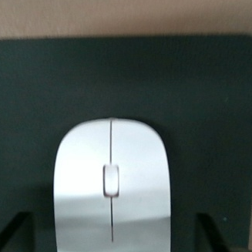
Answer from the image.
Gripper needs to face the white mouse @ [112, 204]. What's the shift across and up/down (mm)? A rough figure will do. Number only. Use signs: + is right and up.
0, 20
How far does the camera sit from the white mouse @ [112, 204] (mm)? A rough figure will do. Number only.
151
